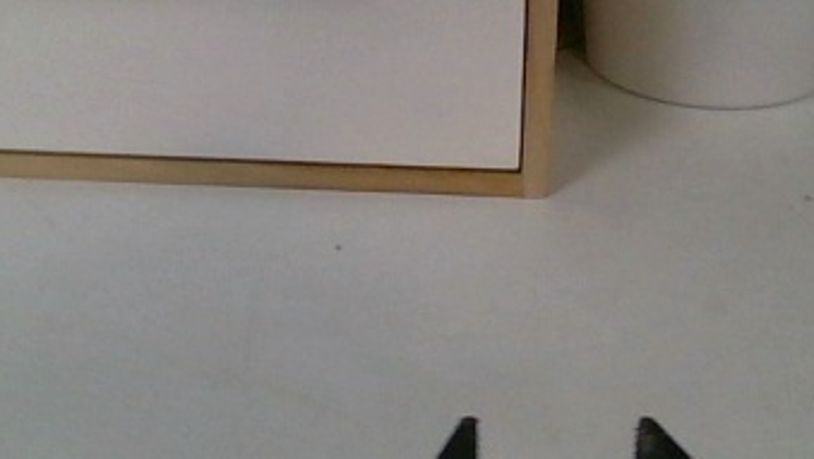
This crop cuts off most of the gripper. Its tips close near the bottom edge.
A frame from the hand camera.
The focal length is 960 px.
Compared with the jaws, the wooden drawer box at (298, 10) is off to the left.
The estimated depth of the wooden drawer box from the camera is 39.3 cm.
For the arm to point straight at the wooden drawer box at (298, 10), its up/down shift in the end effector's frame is 5.1 cm down.
